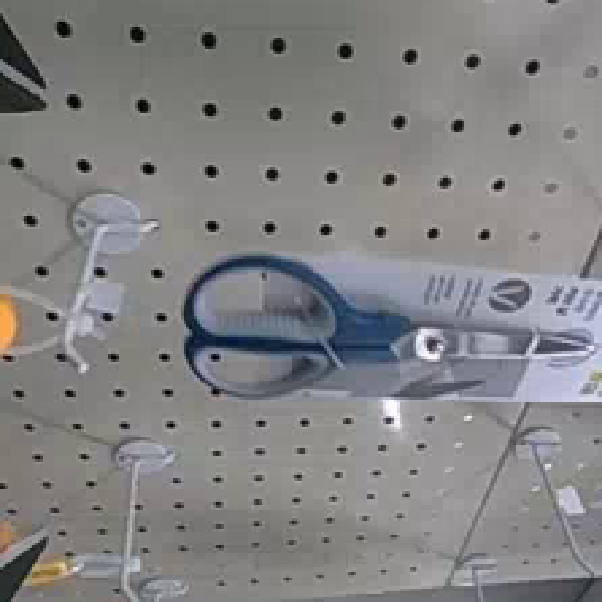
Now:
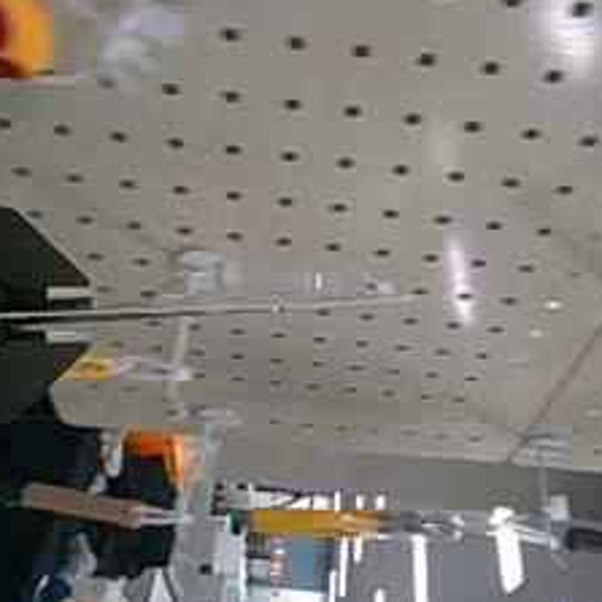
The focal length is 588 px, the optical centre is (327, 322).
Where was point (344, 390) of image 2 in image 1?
[286, 542]
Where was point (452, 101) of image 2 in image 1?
hidden
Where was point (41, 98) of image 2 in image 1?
out of view
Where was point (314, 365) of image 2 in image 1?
[255, 525]
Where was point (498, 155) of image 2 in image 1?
hidden
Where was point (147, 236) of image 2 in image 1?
[88, 434]
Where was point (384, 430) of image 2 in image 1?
[328, 574]
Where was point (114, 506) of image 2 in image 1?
out of view
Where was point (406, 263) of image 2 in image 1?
[326, 428]
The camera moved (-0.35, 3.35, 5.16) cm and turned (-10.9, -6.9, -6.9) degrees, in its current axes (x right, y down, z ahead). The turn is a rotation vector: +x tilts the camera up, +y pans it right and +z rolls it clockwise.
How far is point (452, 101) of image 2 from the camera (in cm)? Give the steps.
Match in image 1: hidden, so can't triangulate
Estimated depth ≈ 27.2 cm
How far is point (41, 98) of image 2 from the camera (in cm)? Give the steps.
Match in image 1: out of view, so can't triangulate
Estimated depth ≈ 28.2 cm
